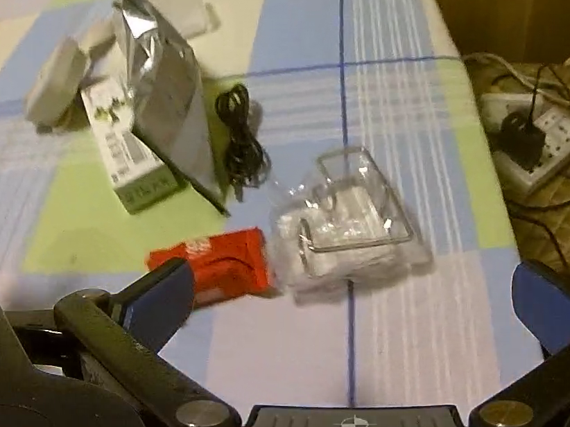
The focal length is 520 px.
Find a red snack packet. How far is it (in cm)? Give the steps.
Location: (216, 265)
Edges: (202, 238), (213, 303)
Apparent span = √((213 - 202)² + (303 - 238)²) = 66 px
Physical span ≈ 3.6 cm
Depth = focal length · physical span / apparent span = 520 · 3.6 / 66 = 28.4 cm
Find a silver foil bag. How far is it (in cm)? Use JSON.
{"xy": [160, 84], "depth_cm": 28.8}
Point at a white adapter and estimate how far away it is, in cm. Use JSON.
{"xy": [55, 84], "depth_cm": 35.2}
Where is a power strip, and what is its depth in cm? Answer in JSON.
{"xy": [559, 135], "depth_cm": 71.3}
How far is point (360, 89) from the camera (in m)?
0.381
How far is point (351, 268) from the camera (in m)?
0.261
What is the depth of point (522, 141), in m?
0.675
